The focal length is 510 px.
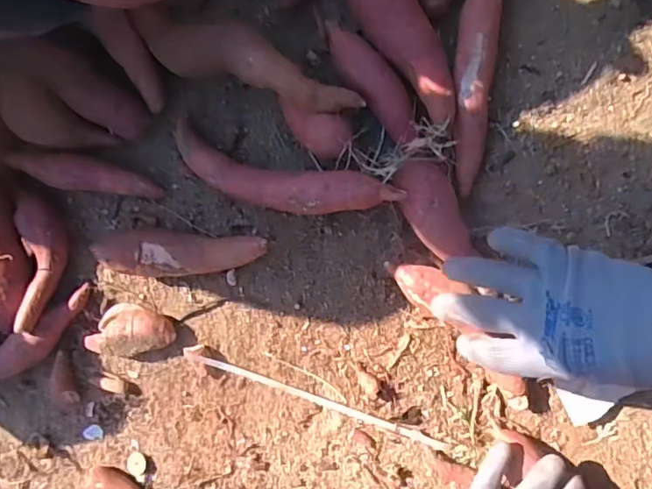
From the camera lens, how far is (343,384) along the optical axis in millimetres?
439

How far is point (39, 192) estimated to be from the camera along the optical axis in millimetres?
468

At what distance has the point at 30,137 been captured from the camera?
45.8 cm

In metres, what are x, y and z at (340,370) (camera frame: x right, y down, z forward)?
(0.013, 0.108, 0.440)

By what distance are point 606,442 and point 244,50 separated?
16.19 inches

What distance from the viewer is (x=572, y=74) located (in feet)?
1.228

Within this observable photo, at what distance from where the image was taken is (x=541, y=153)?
0.385 metres

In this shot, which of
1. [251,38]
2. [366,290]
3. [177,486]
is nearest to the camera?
[251,38]

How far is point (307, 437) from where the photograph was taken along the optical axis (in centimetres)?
45.1

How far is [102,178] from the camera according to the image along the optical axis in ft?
1.440

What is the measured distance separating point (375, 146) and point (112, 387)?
0.320 meters

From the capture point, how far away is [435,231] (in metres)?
0.373

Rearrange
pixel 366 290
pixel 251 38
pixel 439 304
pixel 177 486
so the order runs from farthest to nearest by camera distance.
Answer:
pixel 177 486 → pixel 366 290 → pixel 251 38 → pixel 439 304

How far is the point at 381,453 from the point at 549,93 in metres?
0.323

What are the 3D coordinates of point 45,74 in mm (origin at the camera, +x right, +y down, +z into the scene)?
(-229, -139, 443)

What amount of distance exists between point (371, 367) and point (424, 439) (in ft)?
0.241

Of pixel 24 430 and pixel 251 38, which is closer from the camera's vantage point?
pixel 251 38

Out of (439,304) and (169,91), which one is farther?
(169,91)

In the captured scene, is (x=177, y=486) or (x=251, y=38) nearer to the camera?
(x=251, y=38)

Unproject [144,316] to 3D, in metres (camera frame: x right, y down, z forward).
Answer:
(-0.153, 0.061, 0.448)

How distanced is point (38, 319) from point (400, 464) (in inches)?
13.02

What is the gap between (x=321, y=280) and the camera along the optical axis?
43.9cm

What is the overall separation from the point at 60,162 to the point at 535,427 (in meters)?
0.450
